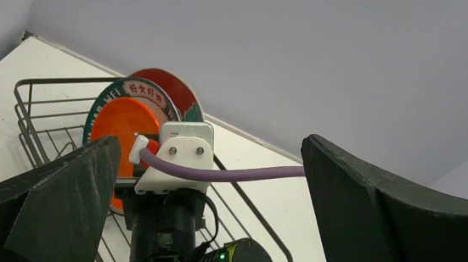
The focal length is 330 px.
Q1. quick check: the orange plate at (124, 117) left or right of the tool tip
Answer in JSON.
A1. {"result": "left"}

Q2. Given the gripper's current pointing direction, how far ahead of the fingertips is the orange plate at (124, 117) in inches? Answer in JSON.
A2. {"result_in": 7.2}

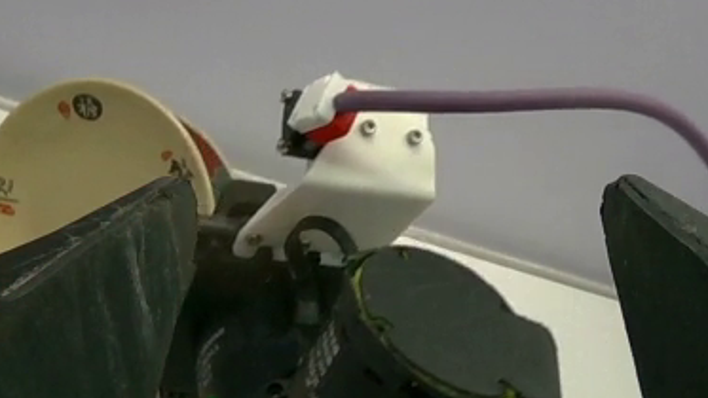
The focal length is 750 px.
Q3. quick check: the beige plate at (78, 146) left or right of the tool tip
Answer in JSON.
A3. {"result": "left"}

Q4. Given the gripper's current pointing direction, how far ahead of the fingertips is the beige plate at (78, 146) in inches? Answer in JSON.
A4. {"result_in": 6.1}

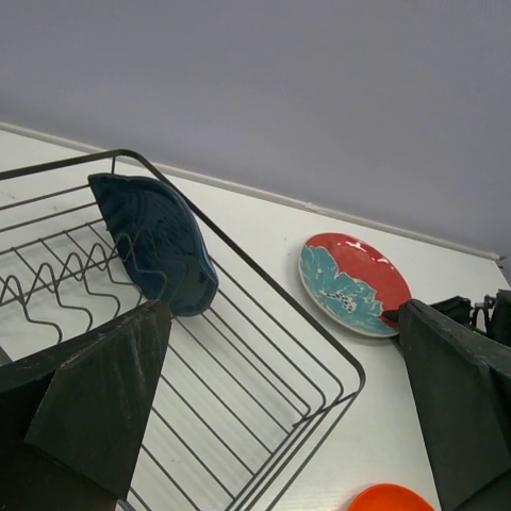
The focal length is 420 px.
Q5. quick check: the dish rack at (258, 385) left or right of the tool tip
Answer in JSON.
A5. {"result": "left"}

Q6. Given the gripper's current pointing direction, how far ahead of the fingertips is the orange plate at (388, 494) in inches? Answer in JSON.
A6. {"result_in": 0.3}

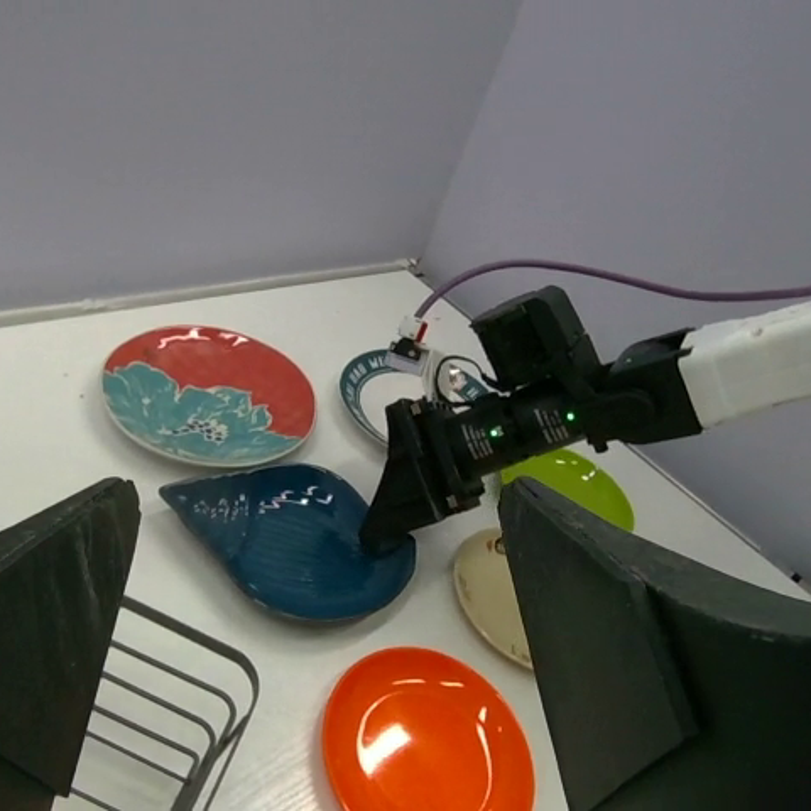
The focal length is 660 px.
Q7. quick check: the blue plate at (281, 524) left or right of the tool tip
Answer in JSON.
A7. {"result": "left"}

Q8. Given the gripper's current pointing direction, how far ahead of the fingertips is the orange plate at (419, 734) in inches? Answer in JSON.
A8. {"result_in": 1.4}

